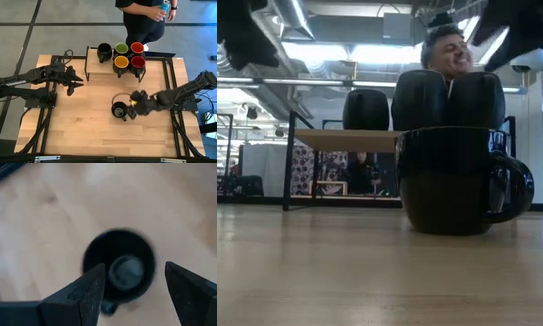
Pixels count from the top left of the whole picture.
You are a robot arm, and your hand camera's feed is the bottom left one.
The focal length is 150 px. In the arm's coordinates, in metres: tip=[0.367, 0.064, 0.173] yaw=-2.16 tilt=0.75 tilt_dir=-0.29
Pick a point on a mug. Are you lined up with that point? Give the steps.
Mug: at (119, 265)
Spot straight below the gripper: (152, 286)
Error right in the image ≈ -0.060 m
Error up in the image ≈ 0.043 m
Image right, in the arm's axes = (cos(yaw), sin(yaw)) = (cos(-2.16), sin(-2.16)) = (-0.556, -0.831)
Image up, in the arm's axes = (-sin(yaw), cos(yaw)) = (0.831, -0.556)
Move = error right × image right + error up × image up = -0.060 × (-0.556, -0.831) + 0.043 × (0.831, -0.556) = (0.069, 0.026) m
Target = tip + move = (0.367, 0.064) + (0.069, 0.026) = (0.436, 0.090) m
Length of the move = √(0.069² + 0.026²) = 0.074 m
Lined up (within 0.02 m)? 0.074 ≥ 0.02, so no
